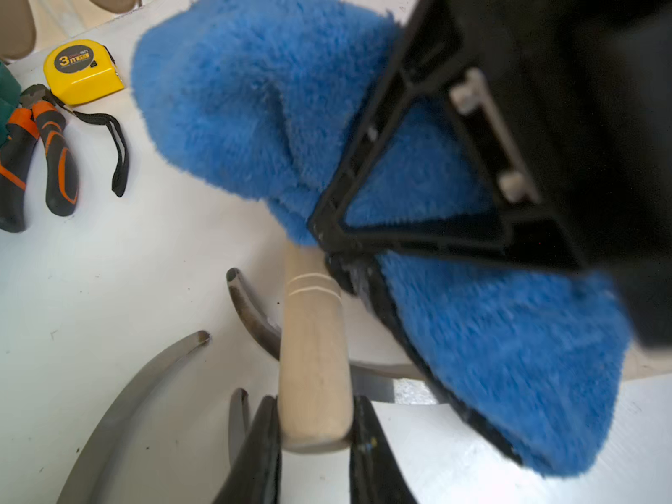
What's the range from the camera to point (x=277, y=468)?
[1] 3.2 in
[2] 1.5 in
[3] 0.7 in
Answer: 1
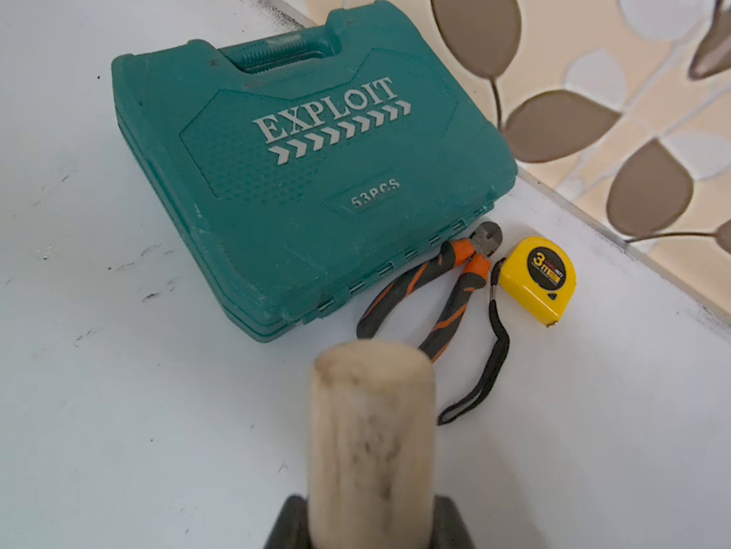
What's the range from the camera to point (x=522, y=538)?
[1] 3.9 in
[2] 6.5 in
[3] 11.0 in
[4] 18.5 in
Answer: 3
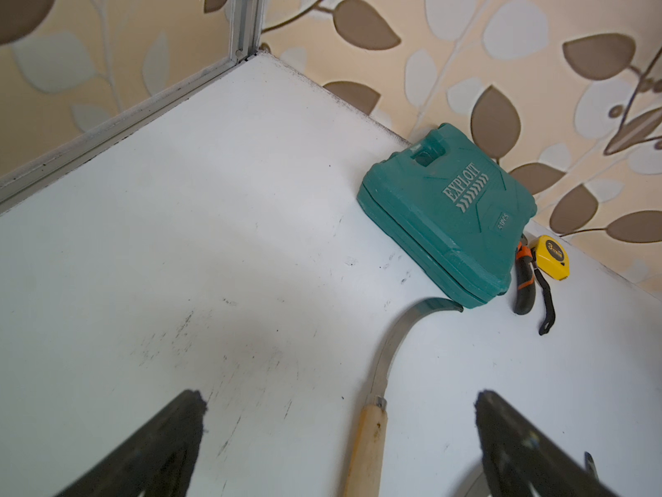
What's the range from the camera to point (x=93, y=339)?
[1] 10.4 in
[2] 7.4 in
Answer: 2
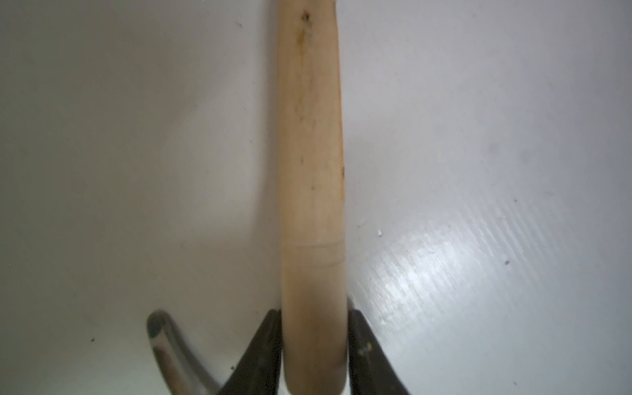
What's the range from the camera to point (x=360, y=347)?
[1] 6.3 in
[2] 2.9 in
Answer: 2
